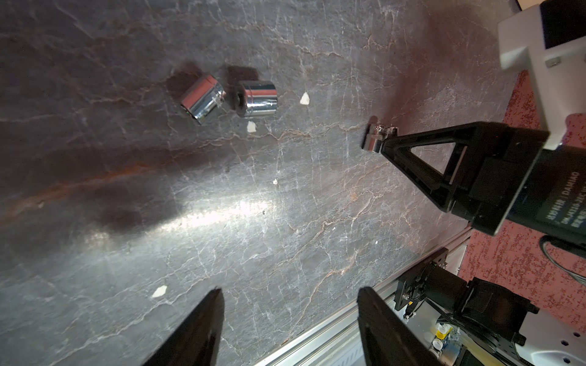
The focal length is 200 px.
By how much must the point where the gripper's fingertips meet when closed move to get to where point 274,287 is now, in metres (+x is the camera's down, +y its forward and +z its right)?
(0.042, 0.098, -0.015)

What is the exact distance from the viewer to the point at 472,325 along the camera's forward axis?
0.322 m

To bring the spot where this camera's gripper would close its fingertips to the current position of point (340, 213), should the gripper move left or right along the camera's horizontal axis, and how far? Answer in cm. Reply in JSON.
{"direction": "right", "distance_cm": 5.4}

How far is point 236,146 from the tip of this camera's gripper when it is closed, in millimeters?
91

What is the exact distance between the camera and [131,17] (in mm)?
93

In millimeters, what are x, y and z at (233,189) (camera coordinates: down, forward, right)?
(5, 144, -40)

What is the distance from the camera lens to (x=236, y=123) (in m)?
0.133

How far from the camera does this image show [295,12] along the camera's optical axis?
5.33 inches

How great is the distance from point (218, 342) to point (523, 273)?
791 millimetres

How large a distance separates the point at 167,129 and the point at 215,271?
99 mm

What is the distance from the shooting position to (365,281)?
30.0 cm

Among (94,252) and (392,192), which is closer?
(94,252)

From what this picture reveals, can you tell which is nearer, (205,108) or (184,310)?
(205,108)

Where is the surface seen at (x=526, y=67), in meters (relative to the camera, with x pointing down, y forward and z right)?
(-0.076, 0.145, 0.167)

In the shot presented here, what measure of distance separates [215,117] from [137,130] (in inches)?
1.59

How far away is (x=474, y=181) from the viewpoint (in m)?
0.144

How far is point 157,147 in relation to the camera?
11.2cm

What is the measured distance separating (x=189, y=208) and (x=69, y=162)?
0.057m

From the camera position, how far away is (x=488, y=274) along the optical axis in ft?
1.942

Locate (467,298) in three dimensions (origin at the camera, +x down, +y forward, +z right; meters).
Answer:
(0.179, 0.337, 0.290)

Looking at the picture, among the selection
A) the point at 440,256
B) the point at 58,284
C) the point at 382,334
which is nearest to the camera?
the point at 382,334

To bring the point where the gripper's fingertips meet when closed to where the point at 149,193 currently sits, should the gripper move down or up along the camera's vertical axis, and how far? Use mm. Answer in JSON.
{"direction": "up", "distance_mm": 44}

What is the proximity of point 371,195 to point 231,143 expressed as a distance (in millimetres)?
181

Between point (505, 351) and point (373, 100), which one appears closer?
point (373, 100)

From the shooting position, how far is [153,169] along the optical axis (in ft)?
0.372

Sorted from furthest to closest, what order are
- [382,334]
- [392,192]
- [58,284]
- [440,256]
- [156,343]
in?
[440,256] → [392,192] → [156,343] → [58,284] → [382,334]

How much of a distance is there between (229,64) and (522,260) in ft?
2.623
